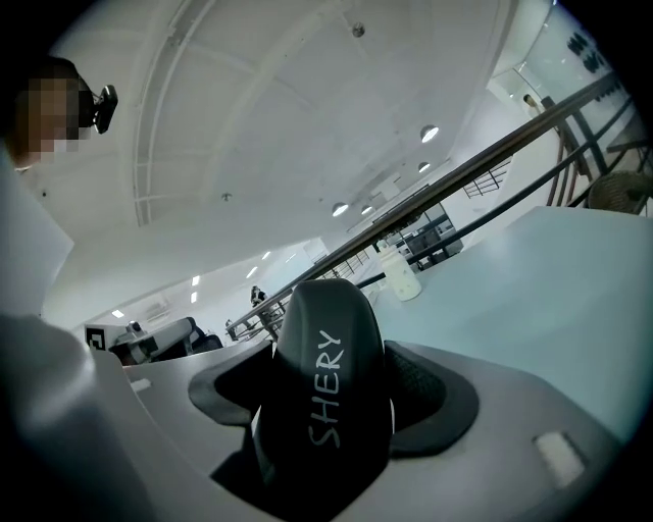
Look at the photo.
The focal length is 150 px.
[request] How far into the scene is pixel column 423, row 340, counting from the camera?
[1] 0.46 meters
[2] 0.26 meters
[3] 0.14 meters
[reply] 2
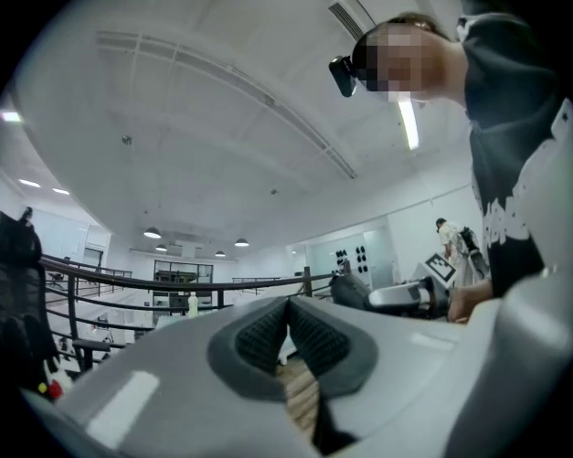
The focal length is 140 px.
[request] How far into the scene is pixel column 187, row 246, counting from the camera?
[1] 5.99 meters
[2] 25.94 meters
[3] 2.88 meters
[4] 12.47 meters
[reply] 1
